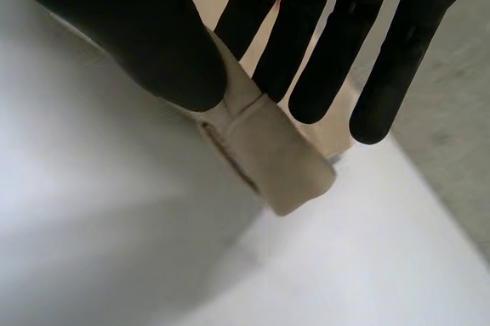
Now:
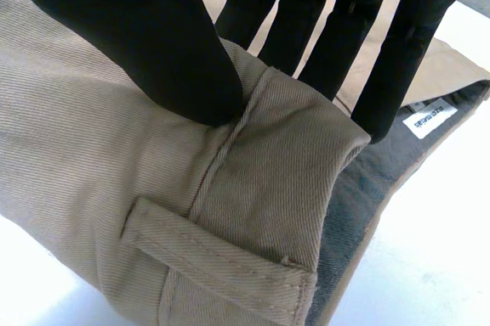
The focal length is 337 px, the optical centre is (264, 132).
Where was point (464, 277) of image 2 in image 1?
out of view
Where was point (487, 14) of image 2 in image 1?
[415, 164]
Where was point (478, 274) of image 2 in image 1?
out of view
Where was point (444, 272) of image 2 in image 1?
out of view
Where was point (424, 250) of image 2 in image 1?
out of view
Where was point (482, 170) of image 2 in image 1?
out of view
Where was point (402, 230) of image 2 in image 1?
out of view
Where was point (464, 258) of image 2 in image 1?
out of view
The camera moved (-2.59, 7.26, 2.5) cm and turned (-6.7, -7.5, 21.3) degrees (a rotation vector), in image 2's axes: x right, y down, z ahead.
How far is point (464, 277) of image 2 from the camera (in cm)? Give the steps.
In image 1: out of view, so can't triangulate
Estimated depth ≈ 15.8 cm
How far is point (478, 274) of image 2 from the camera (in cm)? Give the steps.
In image 1: out of view, so can't triangulate
Estimated depth ≈ 16.2 cm
